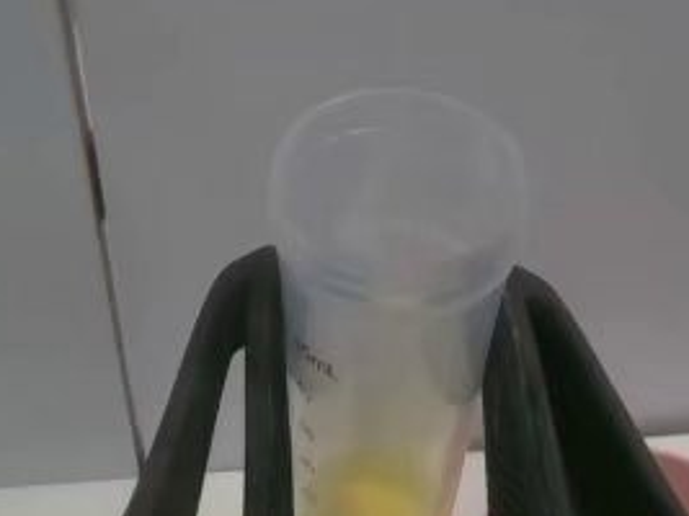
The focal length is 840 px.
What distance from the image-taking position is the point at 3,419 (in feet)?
1.295

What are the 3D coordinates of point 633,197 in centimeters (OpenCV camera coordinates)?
(12.7, -2.6, 37.6)

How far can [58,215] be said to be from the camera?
334 mm

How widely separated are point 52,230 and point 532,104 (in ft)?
0.652

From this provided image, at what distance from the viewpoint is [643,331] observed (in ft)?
1.414

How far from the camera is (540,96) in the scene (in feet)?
1.107

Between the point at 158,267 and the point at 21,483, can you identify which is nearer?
the point at 158,267

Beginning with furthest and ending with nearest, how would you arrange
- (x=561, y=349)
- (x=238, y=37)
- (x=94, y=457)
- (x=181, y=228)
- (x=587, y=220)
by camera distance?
1. (x=94, y=457)
2. (x=587, y=220)
3. (x=181, y=228)
4. (x=238, y=37)
5. (x=561, y=349)

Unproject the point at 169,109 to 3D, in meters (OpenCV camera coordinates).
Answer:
(-0.066, -0.055, 0.315)

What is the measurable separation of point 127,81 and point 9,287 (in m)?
0.109

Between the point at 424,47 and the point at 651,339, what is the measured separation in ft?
0.696

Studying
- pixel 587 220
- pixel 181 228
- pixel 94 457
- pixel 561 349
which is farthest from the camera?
pixel 94 457

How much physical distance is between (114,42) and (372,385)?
0.220 meters

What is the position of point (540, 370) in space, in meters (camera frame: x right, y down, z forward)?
(0.023, 0.014, 0.101)

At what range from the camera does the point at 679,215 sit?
0.387 metres

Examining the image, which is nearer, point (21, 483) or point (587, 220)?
point (587, 220)

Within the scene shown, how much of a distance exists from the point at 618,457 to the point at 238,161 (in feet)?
0.857

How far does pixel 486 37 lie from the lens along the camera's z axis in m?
0.319

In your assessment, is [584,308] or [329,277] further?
[584,308]

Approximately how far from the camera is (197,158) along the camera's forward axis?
12.96 inches

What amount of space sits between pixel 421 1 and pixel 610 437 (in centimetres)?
24.3

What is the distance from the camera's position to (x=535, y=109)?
1.120 ft

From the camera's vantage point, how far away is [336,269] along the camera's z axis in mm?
107
